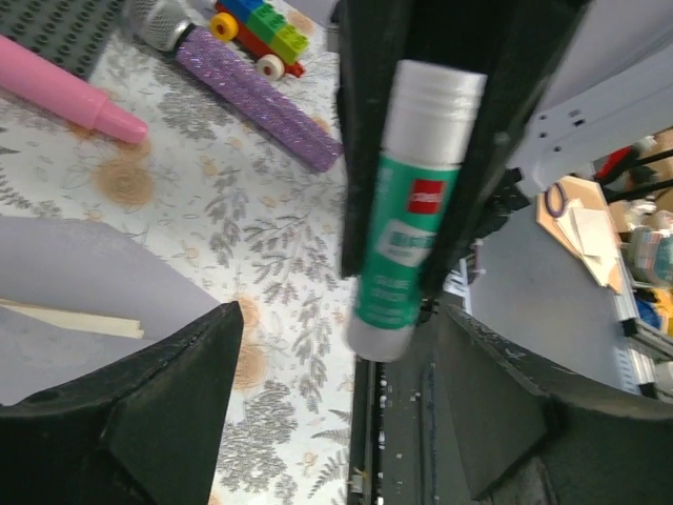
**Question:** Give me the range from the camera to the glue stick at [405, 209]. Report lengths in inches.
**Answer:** 4.4 inches.

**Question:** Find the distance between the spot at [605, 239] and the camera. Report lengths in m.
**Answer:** 0.820 meters.

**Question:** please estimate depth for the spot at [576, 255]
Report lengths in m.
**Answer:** 0.764 meters.

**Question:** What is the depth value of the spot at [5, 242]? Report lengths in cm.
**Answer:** 29.9 centimeters.

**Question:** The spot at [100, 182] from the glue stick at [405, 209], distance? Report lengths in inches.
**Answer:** 12.5 inches.

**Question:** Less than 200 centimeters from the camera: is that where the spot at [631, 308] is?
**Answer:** Yes.

